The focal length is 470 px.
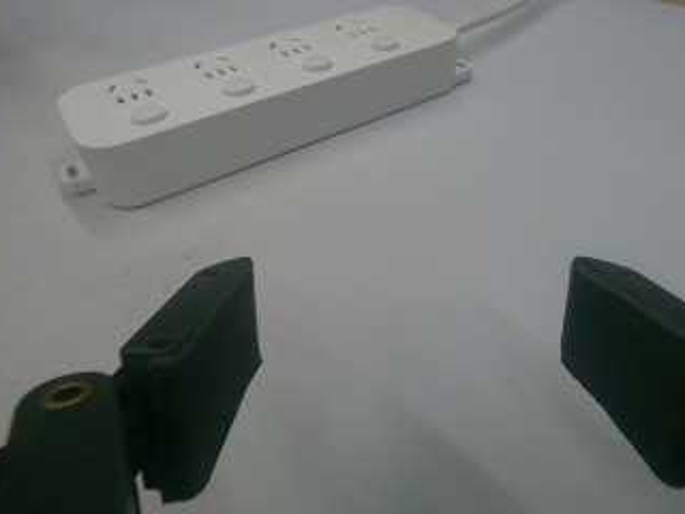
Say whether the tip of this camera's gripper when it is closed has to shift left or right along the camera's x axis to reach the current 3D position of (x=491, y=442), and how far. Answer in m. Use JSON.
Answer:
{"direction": "right", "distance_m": 0.028}

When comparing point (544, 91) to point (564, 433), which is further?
point (544, 91)

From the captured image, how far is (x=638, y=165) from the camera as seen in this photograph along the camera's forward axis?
0.212m

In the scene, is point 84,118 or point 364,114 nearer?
point 84,118

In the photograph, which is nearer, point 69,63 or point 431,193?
point 431,193

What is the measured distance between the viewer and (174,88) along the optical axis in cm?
21.8

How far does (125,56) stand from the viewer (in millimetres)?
326

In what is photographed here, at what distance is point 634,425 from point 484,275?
96 millimetres

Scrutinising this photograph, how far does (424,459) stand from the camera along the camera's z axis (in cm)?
12.5

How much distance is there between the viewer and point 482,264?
0.572 feet

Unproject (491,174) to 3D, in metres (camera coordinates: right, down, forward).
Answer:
(0.069, -0.038, 0.213)

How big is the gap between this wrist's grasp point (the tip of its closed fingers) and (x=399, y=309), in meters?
0.051

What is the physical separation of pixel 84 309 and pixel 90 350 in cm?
1.9

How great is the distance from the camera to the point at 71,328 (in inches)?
6.38

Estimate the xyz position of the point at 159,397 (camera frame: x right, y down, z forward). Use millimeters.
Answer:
(-26, 20, 67)

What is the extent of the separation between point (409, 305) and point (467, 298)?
21 mm

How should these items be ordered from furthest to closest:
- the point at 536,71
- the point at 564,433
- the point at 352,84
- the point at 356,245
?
the point at 536,71, the point at 352,84, the point at 356,245, the point at 564,433

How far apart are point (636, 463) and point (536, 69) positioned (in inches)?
9.54

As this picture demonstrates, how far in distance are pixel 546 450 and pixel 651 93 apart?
9.14 inches

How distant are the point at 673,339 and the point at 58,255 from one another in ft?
0.665

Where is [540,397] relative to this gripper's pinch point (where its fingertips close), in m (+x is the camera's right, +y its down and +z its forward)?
(0.046, 0.033, 0.024)

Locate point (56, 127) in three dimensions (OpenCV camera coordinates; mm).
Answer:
(-157, -71, 260)

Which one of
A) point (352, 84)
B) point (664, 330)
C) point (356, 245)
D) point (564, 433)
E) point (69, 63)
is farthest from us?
point (69, 63)

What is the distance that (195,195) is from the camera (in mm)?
212

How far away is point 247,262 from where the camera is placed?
9.7 centimetres

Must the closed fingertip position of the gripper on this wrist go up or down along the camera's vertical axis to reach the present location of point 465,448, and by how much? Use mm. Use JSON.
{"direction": "down", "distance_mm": 44}

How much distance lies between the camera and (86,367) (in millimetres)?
151
